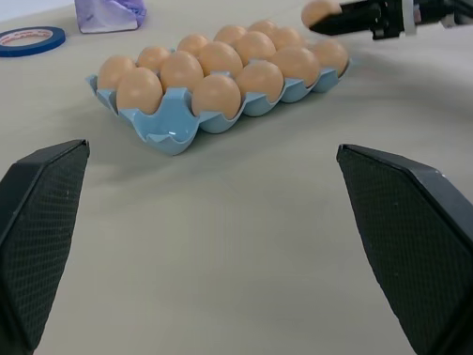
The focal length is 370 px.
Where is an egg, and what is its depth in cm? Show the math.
Pixel: (141, 89)
Edge pixels: (119, 86), (162, 93)
Apparent size = √((162 − 119)² + (93 − 86)²) = 44 px
Actual size ≈ 3.7 cm
Distance from the camera = focal length × actual size ÷ apparent size = 370 × 3.7 ÷ 44 = 31.1 cm
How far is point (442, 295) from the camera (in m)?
0.063
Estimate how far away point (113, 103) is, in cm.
32.0
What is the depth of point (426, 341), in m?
0.067
